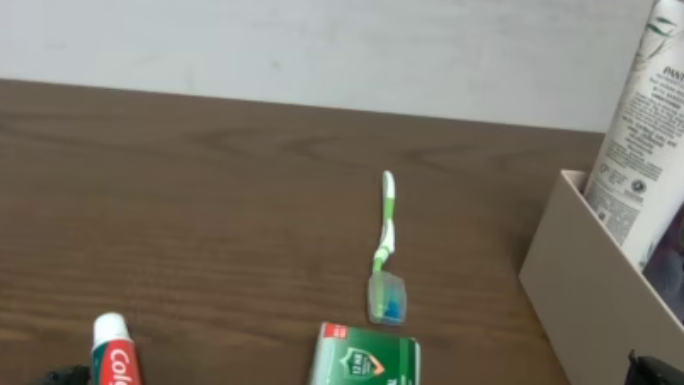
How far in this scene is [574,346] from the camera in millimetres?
311

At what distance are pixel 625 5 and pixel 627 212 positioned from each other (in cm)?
37.3

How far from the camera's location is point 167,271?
1.189 feet

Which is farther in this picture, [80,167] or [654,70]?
[80,167]

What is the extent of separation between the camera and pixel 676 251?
325 millimetres

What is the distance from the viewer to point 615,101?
2.136 feet

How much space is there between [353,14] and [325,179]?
0.631ft

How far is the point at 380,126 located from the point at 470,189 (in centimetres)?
13.9

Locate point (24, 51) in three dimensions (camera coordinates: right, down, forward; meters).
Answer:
(-0.325, -0.144, 0.566)

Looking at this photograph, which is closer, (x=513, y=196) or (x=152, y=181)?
(x=152, y=181)

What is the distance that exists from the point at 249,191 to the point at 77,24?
27.3cm

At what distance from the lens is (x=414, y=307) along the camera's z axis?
364mm

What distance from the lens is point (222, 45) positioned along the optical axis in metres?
0.578

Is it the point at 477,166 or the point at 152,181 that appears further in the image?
the point at 477,166

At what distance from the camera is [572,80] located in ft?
2.067

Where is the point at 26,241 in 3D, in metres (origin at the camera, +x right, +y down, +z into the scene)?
(-0.211, 0.032, 0.369)

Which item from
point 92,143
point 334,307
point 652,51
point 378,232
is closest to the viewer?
point 652,51

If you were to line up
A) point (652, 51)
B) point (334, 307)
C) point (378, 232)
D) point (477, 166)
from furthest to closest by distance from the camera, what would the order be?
point (477, 166) > point (378, 232) > point (334, 307) > point (652, 51)

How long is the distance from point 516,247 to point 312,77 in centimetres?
29.3

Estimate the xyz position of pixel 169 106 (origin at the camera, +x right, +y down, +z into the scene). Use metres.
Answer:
(-0.180, -0.090, 0.578)

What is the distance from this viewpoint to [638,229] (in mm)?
315

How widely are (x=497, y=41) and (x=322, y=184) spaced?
270 millimetres

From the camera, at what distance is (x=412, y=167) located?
0.529 metres
